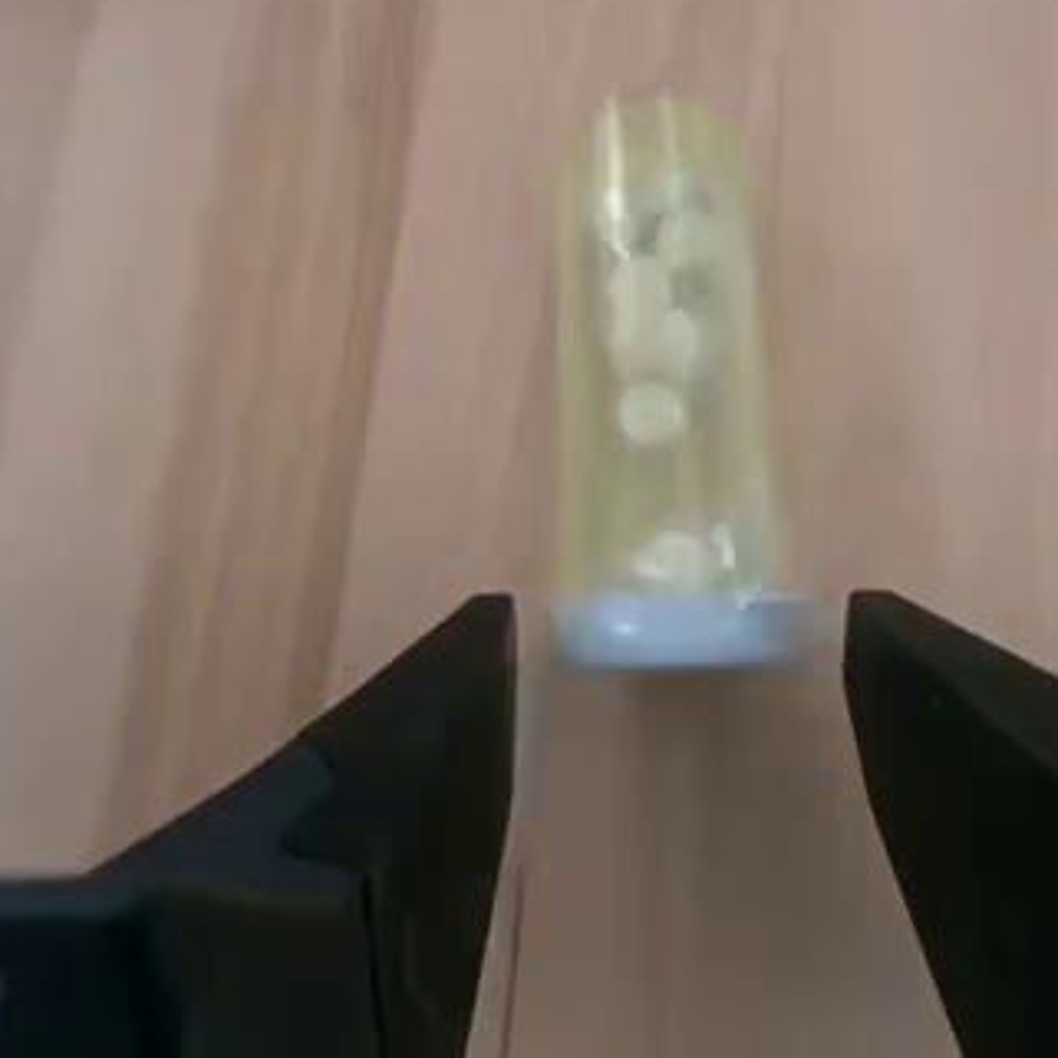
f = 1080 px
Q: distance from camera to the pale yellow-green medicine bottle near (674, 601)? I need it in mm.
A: Estimated at 113 millimeters.
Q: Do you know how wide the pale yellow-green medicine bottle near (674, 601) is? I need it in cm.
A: Something like 2.5 centimeters.
